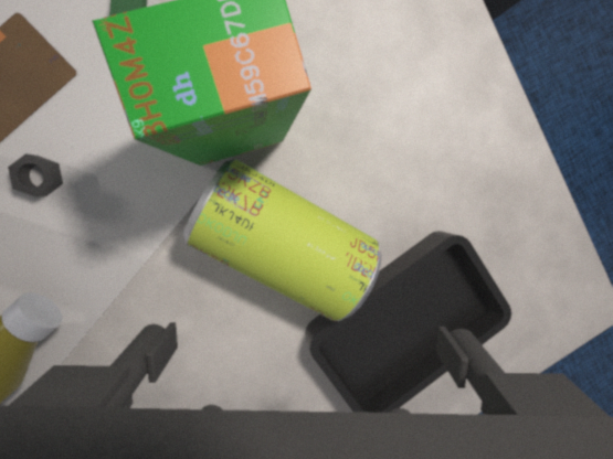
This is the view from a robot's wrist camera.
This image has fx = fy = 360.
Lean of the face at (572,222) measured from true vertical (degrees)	90°
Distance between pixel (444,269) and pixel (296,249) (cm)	14.6 cm
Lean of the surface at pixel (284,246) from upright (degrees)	90°
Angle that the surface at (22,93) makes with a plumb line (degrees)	90°
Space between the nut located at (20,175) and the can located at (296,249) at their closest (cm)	9.7 cm
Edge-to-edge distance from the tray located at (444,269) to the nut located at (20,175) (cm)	21.1 cm
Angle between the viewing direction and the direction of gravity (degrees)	10°
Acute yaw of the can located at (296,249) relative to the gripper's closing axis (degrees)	29°
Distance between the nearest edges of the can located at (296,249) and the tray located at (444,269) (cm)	0.4 cm
